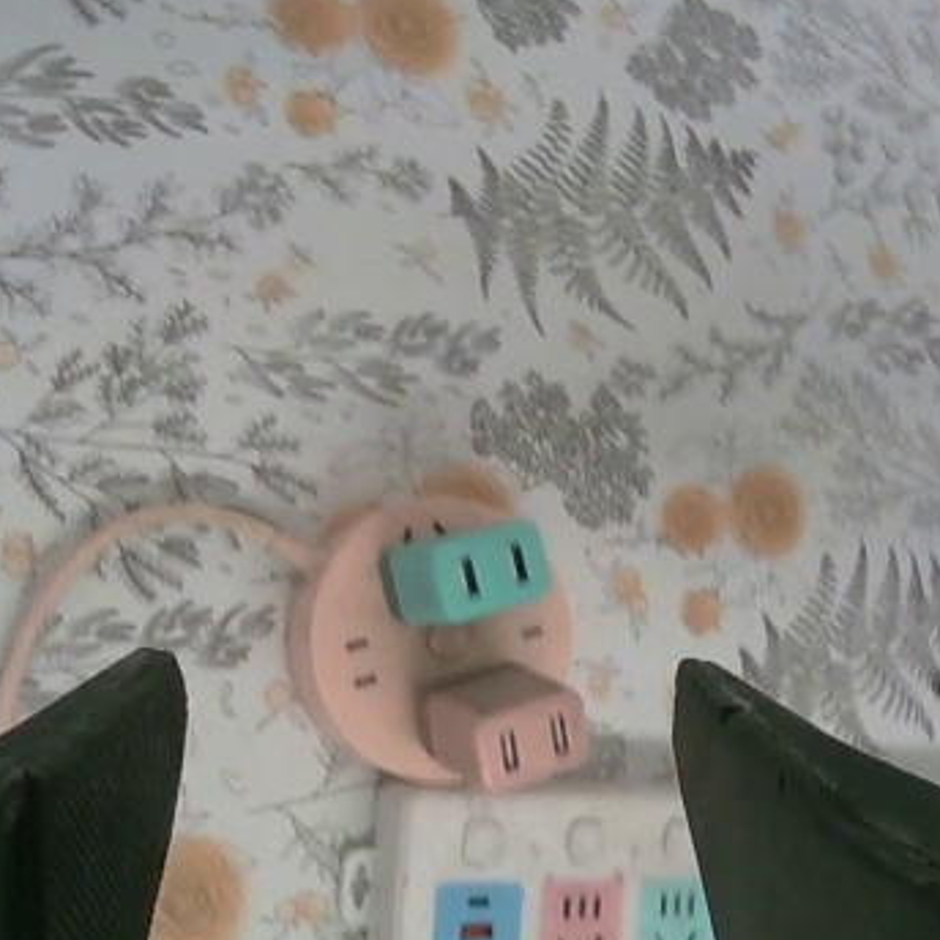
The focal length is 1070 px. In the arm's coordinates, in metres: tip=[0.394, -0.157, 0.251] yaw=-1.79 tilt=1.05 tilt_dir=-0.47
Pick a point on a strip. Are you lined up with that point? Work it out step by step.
Strip: pixel (495, 840)
Going straight down, the gripper lands at: (160, 678)
Offset right in the image ≈ 0.115 m
Offset up in the image ≈ -0.056 m
Image right, in the arm's axes = (cos(yaw), sin(yaw)) = (cos(-1.79), sin(-1.79)) = (-0.217, -0.976)
Image up, in the arm's axes = (-sin(yaw), cos(yaw)) = (0.976, -0.217)
Move = offset right × image right + offset up × image up = 0.115 × (-0.217, -0.976) + (-0.056) × (0.976, -0.217) = (-0.080, -0.100) m
Target = tip + move = (0.394, -0.157) + (-0.080, -0.100) = (0.314, -0.257) m
Length of the move = √((-0.080)² + (-0.100)²) = 0.128 m
Lined up (within 0.02 m)? 0.128 ≥ 0.02, so no
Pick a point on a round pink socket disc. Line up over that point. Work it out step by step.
Round pink socket disc: pixel (359, 662)
Going straight down, the gripper lands at: (160, 678)
Offset right in the image ≈ 0.062 m
Offset up in the image ≈ 0.006 m
Image right, in the arm's axes = (cos(yaw), sin(yaw)) = (cos(-1.79), sin(-1.79)) = (-0.217, -0.976)
Image up, in the arm's axes = (-sin(yaw), cos(yaw)) = (0.976, -0.217)
Move = offset right × image right + offset up × image up = 0.062 × (-0.217, -0.976) + 0.006 × (0.976, -0.217) = (-0.008, -0.062) m
Target = tip + move = (0.394, -0.157) + (-0.008, -0.062) = (0.386, -0.219) m
Length of the move = √((-0.008)² + (-0.062)²) = 0.063 m
Already lined up (within 0.02 m)? 0.063 ≥ 0.02, so no
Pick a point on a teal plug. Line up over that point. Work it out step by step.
Teal plug: pixel (463, 572)
Going straight down, the gripper lands at: (160, 678)
Offset right in the image ≈ 0.081 m
Offset up in the image ≈ 0.033 m
Image right, in the arm's axes = (cos(yaw), sin(yaw)) = (cos(-1.79), sin(-1.79)) = (-0.217, -0.976)
Image up, in the arm's axes = (-sin(yaw), cos(yaw)) = (0.976, -0.217)
Move = offset right × image right + offset up × image up = 0.081 × (-0.217, -0.976) + 0.033 × (0.976, -0.217) = (0.015, -0.086) m
Target = tip + move = (0.394, -0.157) + (0.015, -0.086) = (0.409, -0.243) m
Length of the move = √(0.015² + (-0.086)²) = 0.087 m
Already lined up (within 0.02 m)? 0.087 ≥ 0.02, so no
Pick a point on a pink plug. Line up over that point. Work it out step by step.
Pink plug: pixel (509, 722)
Going straight down, the gripper lands at: (160, 678)
Offset right in the image ≈ 0.094 m
Offset up in the image ≈ -0.013 m
Image right, in the arm's axes = (cos(yaw), sin(yaw)) = (cos(-1.79), sin(-1.79)) = (-0.217, -0.976)
Image up, in the arm's axes = (-sin(yaw), cos(yaw)) = (0.976, -0.217)
Move = offset right × image right + offset up × image up = 0.094 × (-0.217, -0.976) + (-0.013) × (0.976, -0.217) = (-0.033, -0.089) m
Target = tip + move = (0.394, -0.157) + (-0.033, -0.089) = (0.361, -0.246) m
Length of the move = √((-0.033)² + (-0.089)²) = 0.095 m
Already lined up (within 0.02 m)? 0.095 ≥ 0.02, so no
